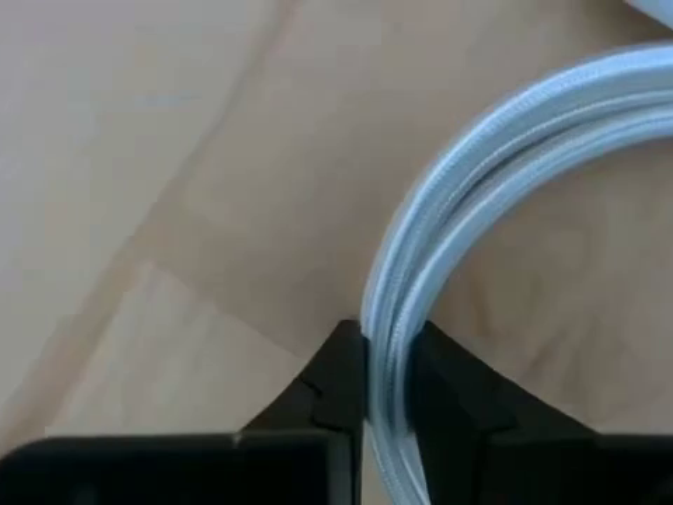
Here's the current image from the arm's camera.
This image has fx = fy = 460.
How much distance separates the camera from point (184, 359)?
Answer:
roughly 11.2cm
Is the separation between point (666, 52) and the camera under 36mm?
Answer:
nope
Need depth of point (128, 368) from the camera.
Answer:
roughly 11.4cm
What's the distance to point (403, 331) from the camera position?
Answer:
roughly 9.2cm
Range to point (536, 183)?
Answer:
roughly 8.8cm
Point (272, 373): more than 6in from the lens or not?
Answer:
nope
